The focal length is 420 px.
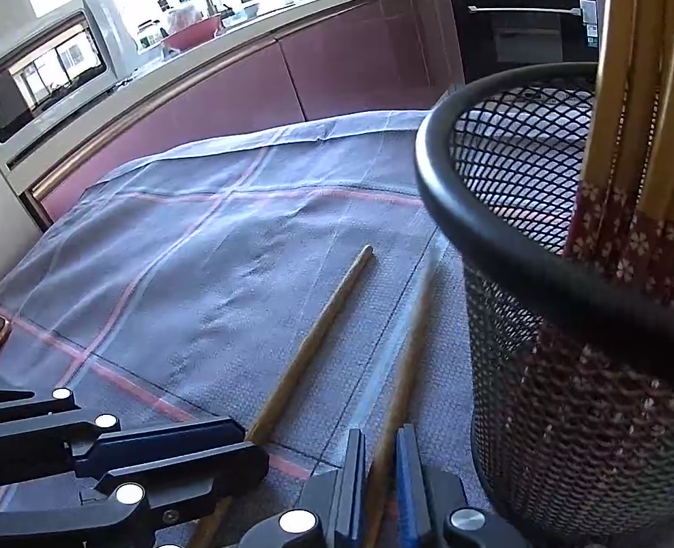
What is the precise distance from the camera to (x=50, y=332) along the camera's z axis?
0.813 ft

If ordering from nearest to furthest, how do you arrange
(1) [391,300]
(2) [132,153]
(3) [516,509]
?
(3) [516,509], (1) [391,300], (2) [132,153]

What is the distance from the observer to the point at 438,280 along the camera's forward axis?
0.175m

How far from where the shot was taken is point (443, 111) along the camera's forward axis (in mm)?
70

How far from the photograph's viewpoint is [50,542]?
6.3cm

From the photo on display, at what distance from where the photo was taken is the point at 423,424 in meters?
0.128

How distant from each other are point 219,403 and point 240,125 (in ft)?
2.905

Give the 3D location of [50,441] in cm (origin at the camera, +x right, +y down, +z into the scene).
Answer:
(-9.4, 4.8, 10.4)

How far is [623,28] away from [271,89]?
3.451ft

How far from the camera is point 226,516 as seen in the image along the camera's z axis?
4.76 inches

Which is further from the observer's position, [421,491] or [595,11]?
[595,11]

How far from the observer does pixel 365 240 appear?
0.682 ft

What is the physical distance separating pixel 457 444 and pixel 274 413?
6.7cm

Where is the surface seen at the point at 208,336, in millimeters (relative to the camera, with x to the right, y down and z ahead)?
(-61, 28, 191)

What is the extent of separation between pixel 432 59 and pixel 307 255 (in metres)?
2.206

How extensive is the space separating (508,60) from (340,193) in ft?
7.323

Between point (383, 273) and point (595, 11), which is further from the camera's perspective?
point (595, 11)

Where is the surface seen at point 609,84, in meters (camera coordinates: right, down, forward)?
(0.058, -0.045, 0.072)

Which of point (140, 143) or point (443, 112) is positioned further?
point (140, 143)

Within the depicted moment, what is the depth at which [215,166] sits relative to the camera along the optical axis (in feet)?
1.129

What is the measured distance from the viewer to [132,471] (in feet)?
0.322

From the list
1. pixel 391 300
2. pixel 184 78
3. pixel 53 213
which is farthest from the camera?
pixel 184 78

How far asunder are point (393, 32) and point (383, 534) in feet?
6.154
